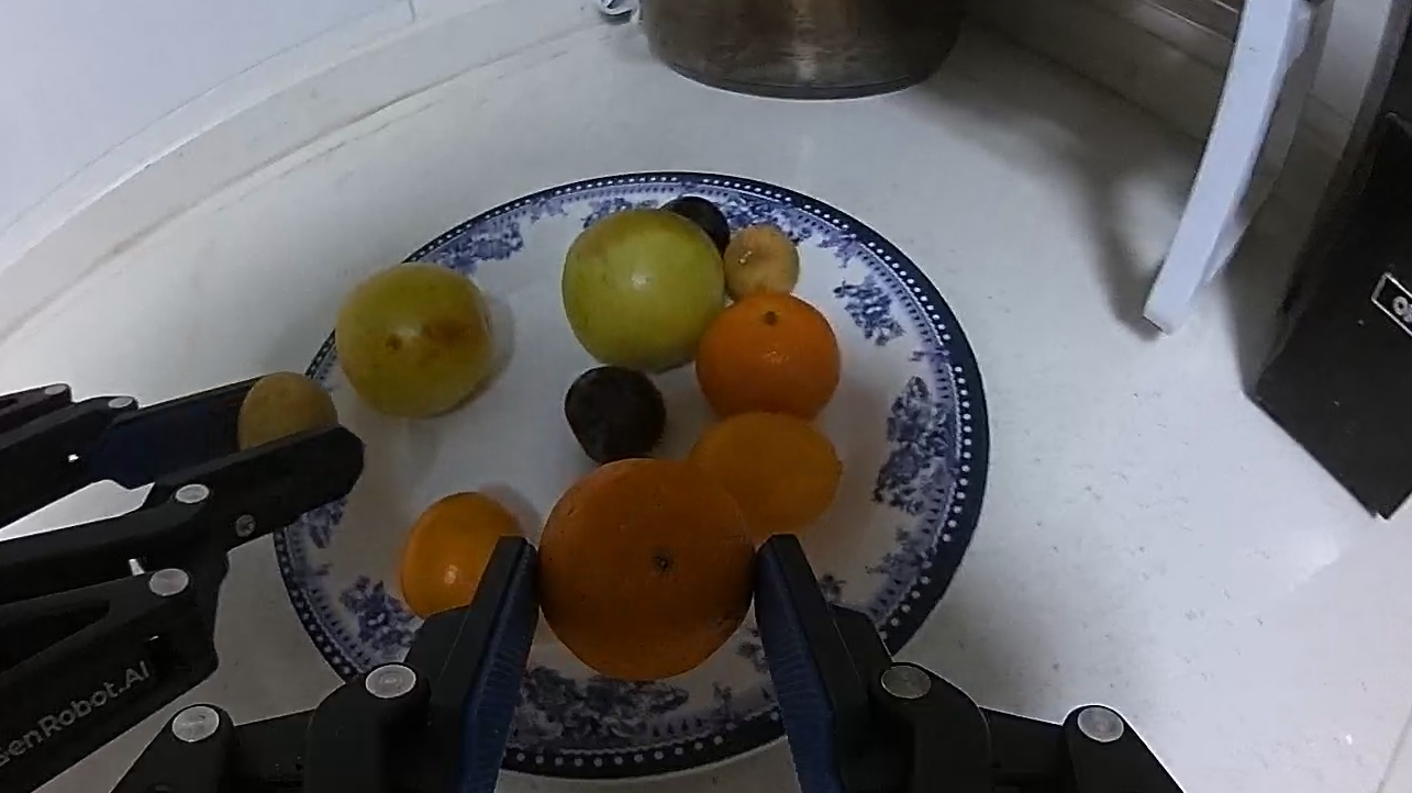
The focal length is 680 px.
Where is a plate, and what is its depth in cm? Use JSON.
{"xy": [908, 431], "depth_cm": 17.5}
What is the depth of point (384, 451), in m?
0.198
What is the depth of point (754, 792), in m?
0.129
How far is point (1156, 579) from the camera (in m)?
0.142
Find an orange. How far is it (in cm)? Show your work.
Position in the image: (645, 549)
Opposite edges: (538, 569), (753, 569)
Span in pixels = 753 - 538 = 215 px
Real span ~ 3.7 cm
Depth = focal length * real span / span in pixels = 680 * 3.7 / 215 = 11.7 cm
